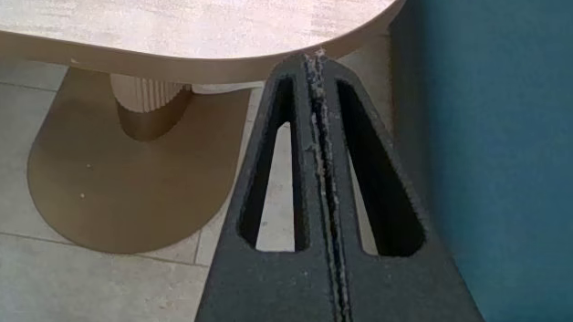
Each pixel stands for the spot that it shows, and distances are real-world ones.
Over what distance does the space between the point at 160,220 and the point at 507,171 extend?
0.602 m

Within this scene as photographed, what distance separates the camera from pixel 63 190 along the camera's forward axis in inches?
41.46

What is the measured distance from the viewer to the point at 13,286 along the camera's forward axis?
3.149 feet

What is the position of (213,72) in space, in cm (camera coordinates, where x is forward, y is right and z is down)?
(31.6, -4.0, -4.8)

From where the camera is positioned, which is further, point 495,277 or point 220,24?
point 495,277

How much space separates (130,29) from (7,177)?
0.867 meters

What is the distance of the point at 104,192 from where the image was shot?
106.0cm

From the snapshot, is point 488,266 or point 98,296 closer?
point 488,266

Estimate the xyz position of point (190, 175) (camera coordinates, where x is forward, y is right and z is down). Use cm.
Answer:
(109.8, -18.0, 2.5)

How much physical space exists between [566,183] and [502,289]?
15.8 cm

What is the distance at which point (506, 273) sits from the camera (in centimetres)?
61.1

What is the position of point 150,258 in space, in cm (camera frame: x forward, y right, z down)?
(101.4, -23.3, 16.4)

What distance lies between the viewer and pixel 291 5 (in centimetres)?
34.0

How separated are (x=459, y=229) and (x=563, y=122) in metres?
0.206

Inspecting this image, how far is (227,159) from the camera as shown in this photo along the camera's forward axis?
1.131m

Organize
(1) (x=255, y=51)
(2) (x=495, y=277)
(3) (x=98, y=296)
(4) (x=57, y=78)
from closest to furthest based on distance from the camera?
(1) (x=255, y=51) < (2) (x=495, y=277) < (3) (x=98, y=296) < (4) (x=57, y=78)

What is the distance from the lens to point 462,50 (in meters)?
0.778

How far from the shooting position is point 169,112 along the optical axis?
3.645ft

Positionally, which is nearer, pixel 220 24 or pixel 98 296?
pixel 220 24

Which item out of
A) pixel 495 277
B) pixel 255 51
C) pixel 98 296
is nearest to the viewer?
pixel 255 51

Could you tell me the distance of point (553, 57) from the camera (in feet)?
2.591

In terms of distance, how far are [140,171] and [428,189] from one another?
1.882 ft

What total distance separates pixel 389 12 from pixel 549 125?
44.6 cm
